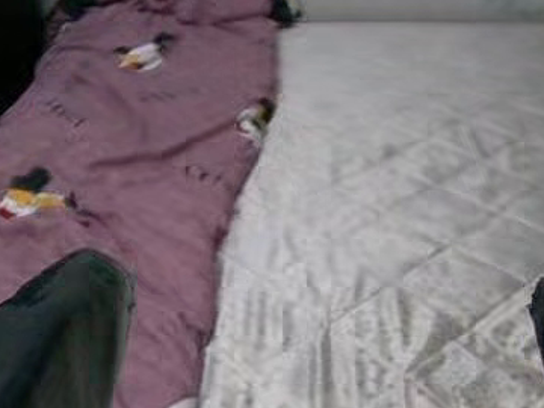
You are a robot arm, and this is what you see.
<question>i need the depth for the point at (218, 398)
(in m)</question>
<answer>Close to 0.523m.</answer>
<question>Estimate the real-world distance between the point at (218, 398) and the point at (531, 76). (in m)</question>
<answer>Just about 0.837m.</answer>
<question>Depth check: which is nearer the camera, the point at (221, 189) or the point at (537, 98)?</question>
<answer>The closer one is the point at (221, 189).</answer>
